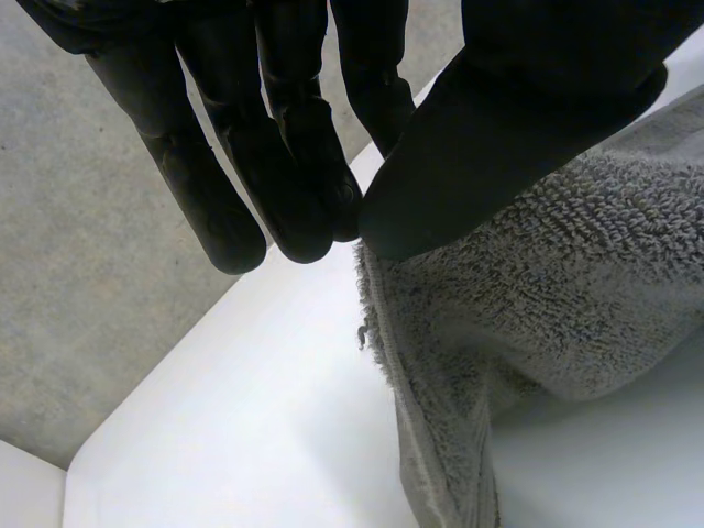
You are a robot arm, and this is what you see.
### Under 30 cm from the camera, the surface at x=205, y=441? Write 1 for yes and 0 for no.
0

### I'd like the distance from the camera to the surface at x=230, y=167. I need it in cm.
75.1 cm

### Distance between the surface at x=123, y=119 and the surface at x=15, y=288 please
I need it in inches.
11.6 in

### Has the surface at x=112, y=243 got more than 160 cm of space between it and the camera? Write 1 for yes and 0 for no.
0

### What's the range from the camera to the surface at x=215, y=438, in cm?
51.3 cm

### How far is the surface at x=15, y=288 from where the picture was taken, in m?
0.623 m

